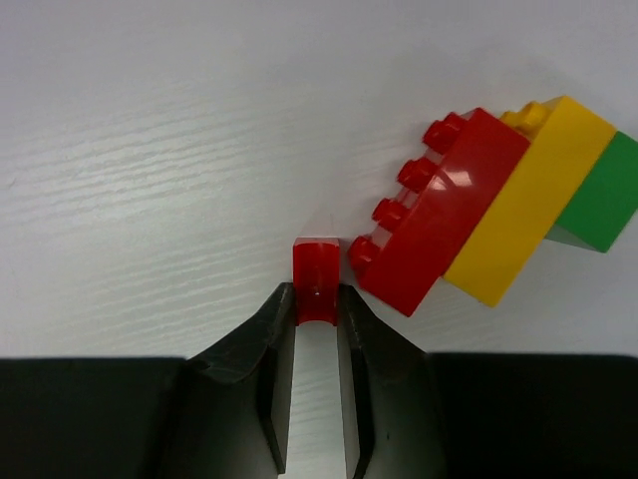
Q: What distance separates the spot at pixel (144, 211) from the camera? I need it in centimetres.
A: 14.9
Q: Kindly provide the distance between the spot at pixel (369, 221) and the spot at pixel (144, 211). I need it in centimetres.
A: 8.6
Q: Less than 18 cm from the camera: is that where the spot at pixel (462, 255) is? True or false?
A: true
